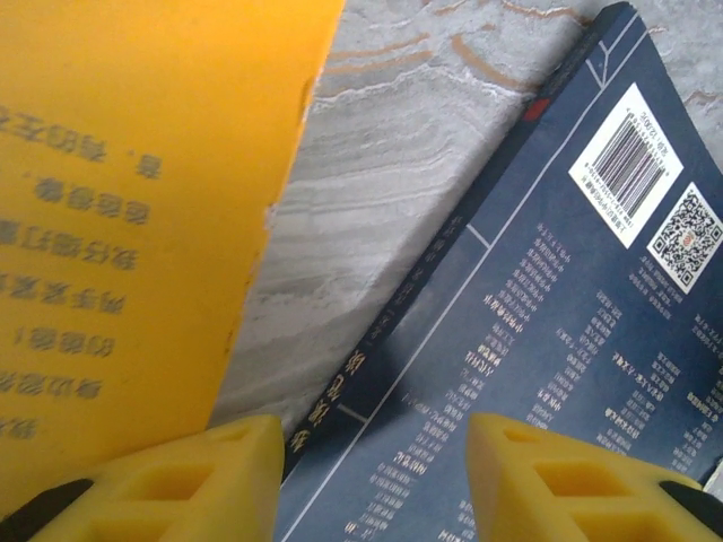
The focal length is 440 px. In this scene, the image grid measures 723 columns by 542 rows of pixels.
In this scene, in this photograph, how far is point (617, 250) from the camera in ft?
0.394

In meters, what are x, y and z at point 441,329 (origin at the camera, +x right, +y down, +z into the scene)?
(0.019, 0.013, 0.102)

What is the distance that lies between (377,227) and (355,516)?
6.7 centimetres

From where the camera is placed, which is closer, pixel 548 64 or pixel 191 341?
pixel 191 341

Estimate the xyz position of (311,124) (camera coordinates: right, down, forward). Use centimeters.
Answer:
(-1.0, -2.9, 8.9)

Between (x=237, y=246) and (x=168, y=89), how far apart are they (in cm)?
2.5

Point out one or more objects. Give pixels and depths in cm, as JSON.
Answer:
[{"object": "yellow book", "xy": [136, 203], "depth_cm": 6.5}]

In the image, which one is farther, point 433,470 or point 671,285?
point 671,285

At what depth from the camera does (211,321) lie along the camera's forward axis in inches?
2.93

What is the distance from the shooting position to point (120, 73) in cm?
6.1

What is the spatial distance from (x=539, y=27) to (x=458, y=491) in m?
0.118

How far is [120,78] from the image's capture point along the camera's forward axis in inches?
2.42

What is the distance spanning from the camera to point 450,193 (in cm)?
10.7

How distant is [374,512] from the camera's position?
104 millimetres

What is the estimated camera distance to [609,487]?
6.5 centimetres

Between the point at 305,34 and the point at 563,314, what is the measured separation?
92mm

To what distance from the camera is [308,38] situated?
0.071m

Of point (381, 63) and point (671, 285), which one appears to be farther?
point (671, 285)
